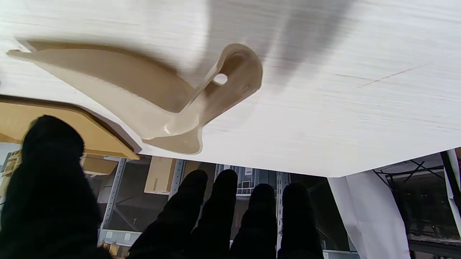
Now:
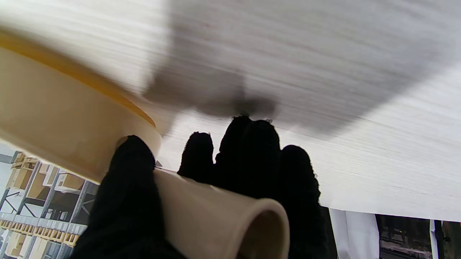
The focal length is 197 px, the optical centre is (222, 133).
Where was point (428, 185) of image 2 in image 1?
[361, 50]
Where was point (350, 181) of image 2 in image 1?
[296, 87]
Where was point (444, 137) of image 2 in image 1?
out of view
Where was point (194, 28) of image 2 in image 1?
out of view
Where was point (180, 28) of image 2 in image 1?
out of view
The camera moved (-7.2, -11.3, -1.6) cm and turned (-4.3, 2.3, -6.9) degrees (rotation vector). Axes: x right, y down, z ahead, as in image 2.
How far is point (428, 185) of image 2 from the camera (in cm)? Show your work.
In image 1: (361, 50)
Lens distortion: too large to triangulate
Depth ≈ 17.4 cm
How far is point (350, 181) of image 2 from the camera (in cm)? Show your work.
In image 1: (296, 87)
Lens distortion: small
Without the rotation = (296, 87) rotated by (4.3, -2.3, 6.9) degrees = (294, 81)
Parallax in y = 81 − 181 = -100 px
Pixels from centre = 81 − 133 = -52 px
Depth = (focal length × move down − pixels from centre × move ahead) ÷ parallax = (197 × (-11.3) − (-52) × (-1.6)) ÷ (-100) = (-2226.1 − 83.2) ÷ (-100) = -2309.3 ÷ (-100) = 23.1 cm
